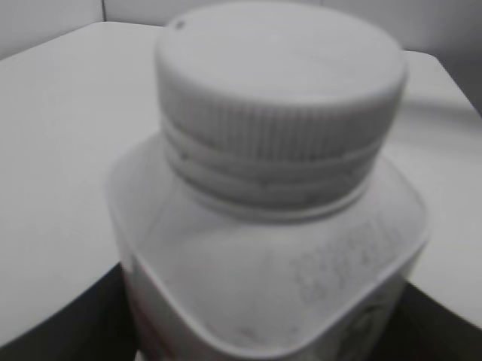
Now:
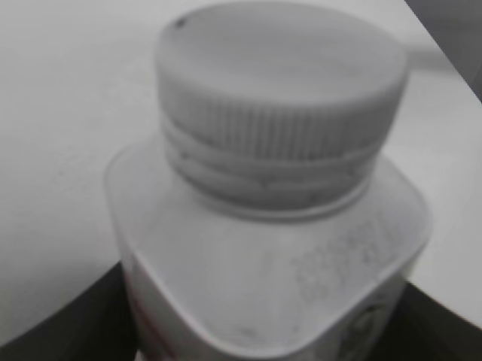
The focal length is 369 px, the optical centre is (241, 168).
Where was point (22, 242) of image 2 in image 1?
hidden
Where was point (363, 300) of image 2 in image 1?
on the gripper
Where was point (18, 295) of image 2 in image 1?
hidden
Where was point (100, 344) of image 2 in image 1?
on the gripper
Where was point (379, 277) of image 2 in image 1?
on the gripper
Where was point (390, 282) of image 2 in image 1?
on the gripper
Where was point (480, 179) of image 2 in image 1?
out of view
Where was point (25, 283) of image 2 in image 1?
hidden
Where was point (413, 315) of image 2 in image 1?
on the gripper
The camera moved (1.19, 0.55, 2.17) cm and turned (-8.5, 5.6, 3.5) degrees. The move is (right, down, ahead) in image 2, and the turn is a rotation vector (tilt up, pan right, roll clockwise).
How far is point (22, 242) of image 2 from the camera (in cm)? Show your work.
Match in image 1: hidden, so can't triangulate
Depth by eye ≈ 15.8 cm
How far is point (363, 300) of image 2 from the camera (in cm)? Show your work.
Match in image 1: it moves with the camera, so can't triangulate
Depth by eye ≈ 10.5 cm
